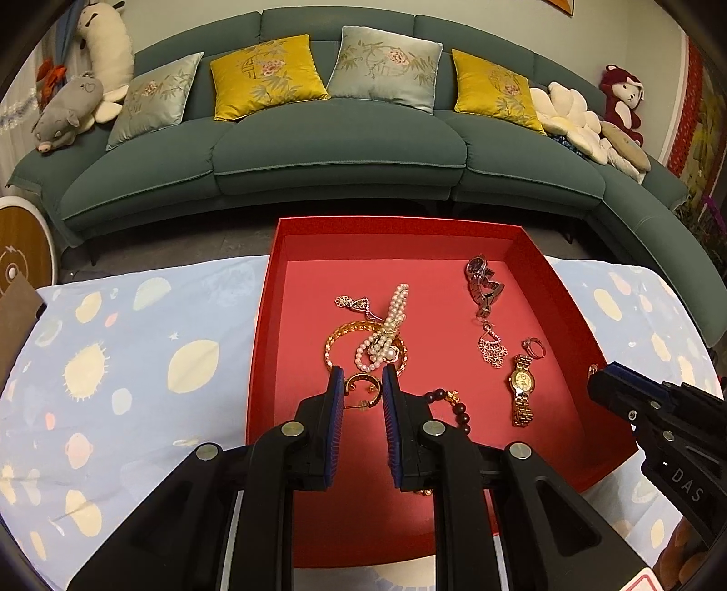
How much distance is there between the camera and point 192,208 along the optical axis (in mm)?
690

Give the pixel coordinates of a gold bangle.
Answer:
(329, 352)

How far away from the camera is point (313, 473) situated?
7.0 cm

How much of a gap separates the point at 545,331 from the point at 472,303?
0.255ft

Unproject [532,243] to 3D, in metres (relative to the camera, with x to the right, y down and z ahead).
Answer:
(0.163, -0.060, 0.236)

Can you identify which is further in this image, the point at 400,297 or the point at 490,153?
the point at 490,153

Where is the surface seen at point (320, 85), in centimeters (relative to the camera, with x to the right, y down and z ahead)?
(-16.8, -81.9, 80.2)

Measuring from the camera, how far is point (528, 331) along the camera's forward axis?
226 mm

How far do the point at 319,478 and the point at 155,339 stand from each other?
20.9 centimetres

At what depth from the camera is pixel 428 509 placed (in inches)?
5.25

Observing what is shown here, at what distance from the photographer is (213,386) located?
0.174 m

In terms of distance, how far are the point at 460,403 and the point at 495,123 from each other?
104.2cm

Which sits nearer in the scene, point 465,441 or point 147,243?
point 465,441

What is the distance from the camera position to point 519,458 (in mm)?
61

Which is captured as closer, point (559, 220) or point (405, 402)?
point (405, 402)

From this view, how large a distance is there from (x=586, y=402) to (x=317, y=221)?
10.72 inches

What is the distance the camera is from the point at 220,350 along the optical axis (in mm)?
194

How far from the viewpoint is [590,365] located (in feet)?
0.539
